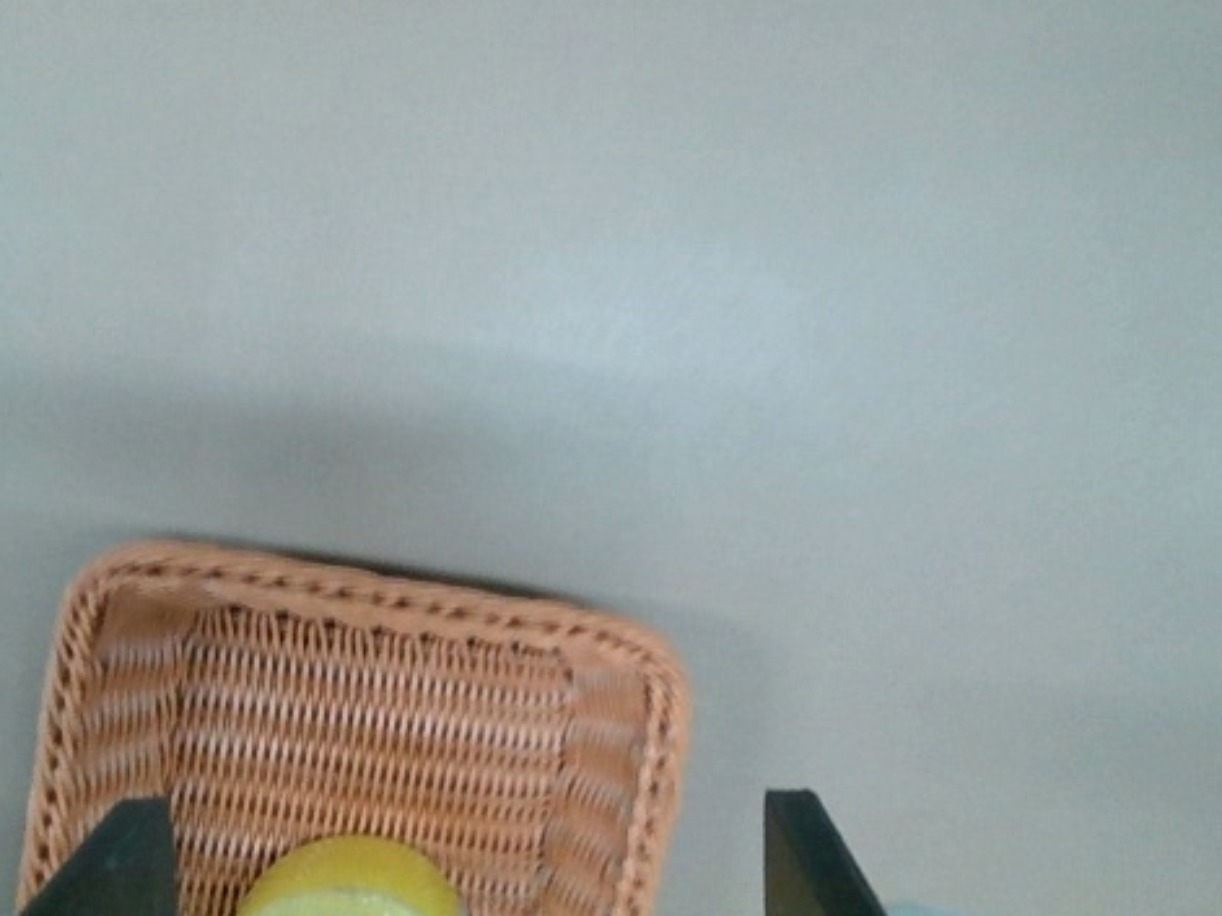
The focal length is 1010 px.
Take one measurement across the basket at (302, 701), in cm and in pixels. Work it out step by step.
Physical size ≈ 24.5 cm
Edge pixels: (34, 784), (658, 873)
Size in the image = √((658 − 34)² + (873 − 784)²) = 630 px
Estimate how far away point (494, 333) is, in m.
0.435
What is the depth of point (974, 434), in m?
0.450
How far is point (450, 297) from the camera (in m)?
0.433
